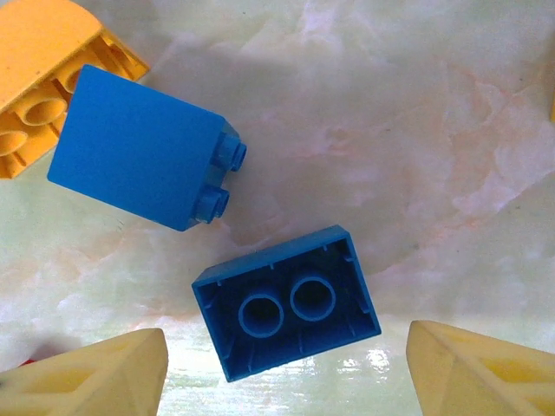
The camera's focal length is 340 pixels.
1. If someone who confuses left with right were asked to point at the object on the right here, which would they point at, the yellow lego at (50, 36) or the blue lego at (291, 301)?
the yellow lego
2. If the robot finishes with the yellow lego at (50, 36) and moves on to the blue lego at (291, 301), is its sideways motion in the image to the left or right?
right
